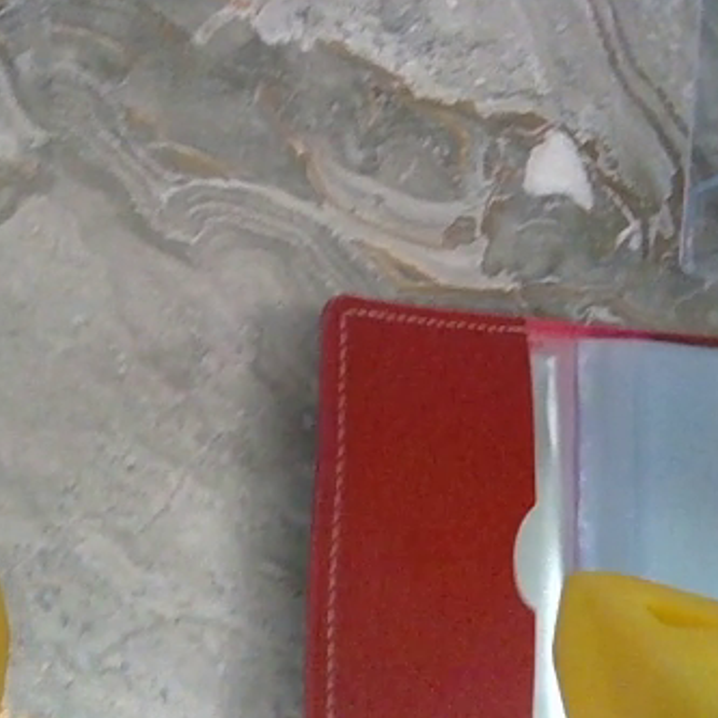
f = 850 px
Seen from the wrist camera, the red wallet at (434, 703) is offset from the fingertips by 3.0 cm to the right.
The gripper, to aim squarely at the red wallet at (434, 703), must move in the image down.
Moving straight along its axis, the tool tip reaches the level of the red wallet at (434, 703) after 4.6 cm.
